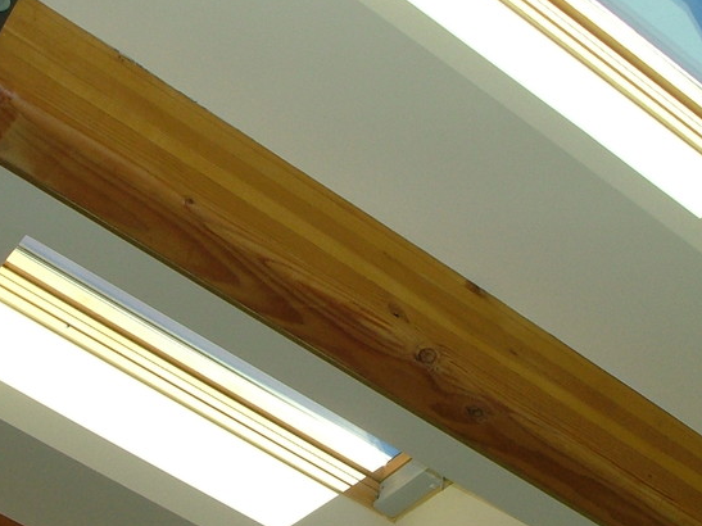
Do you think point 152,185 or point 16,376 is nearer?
point 152,185

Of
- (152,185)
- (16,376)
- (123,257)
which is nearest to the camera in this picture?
(152,185)

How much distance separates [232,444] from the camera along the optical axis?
3.10 meters

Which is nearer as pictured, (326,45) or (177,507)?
(326,45)

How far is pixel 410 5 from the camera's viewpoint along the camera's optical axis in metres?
2.03

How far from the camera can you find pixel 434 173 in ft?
7.21

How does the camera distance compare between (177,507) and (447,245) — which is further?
(177,507)

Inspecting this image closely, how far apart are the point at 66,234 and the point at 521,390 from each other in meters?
0.88

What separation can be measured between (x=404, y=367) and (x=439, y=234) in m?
0.29

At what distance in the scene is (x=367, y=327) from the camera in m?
2.11

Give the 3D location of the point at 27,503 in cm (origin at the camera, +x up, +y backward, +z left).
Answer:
(-57, -296, 77)

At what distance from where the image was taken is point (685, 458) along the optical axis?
245 cm

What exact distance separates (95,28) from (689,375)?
4.27 feet

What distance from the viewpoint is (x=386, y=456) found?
3.05 metres

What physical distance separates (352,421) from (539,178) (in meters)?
0.74

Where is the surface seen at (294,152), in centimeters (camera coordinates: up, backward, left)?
(19, -218, 10)

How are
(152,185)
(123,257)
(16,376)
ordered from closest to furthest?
1. (152,185)
2. (123,257)
3. (16,376)

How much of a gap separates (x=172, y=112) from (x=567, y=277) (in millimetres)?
796

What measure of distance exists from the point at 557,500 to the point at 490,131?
813 millimetres

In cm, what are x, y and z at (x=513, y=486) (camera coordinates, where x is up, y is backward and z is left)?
(-48, -265, -35)

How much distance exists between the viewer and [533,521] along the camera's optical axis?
2736 mm

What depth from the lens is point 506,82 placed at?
2092 mm

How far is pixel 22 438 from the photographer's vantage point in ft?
9.06
